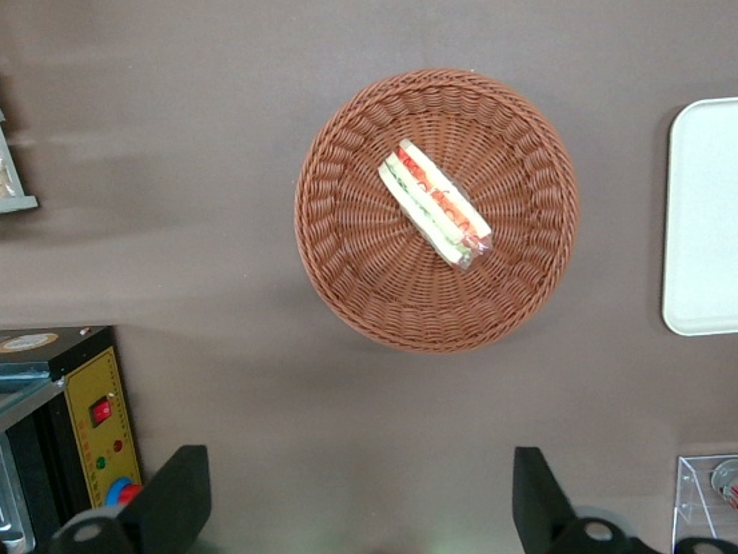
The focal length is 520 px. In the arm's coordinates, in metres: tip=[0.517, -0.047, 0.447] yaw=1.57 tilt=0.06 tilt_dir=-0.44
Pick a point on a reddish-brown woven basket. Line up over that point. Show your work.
Reddish-brown woven basket: pixel (378, 274)
Going straight down, the gripper lands at: (401, 250)
Error right in the image ≈ -0.026 m
Error up in the image ≈ -0.027 m
Image right, in the arm's axes = (cos(yaw), sin(yaw)) = (cos(1.57), sin(1.57)) = (0.001, 1.000)
Image up, in the arm's axes = (-sin(yaw), cos(yaw)) = (-1.000, 0.001)
Move = error right * image right + error up * image up = -0.026 * (0.001, 1.000) + (-0.027) * (-1.000, 0.001) = (0.027, -0.026) m
New position = tip + move = (0.517, -0.047) + (0.027, -0.026) = (0.544, -0.073) m
Distance to move = sqrt(0.027^2 + (-0.026)^2) = 0.037 m
Lined up before moving (within 0.02 m)? 0.037 >= 0.02, so no
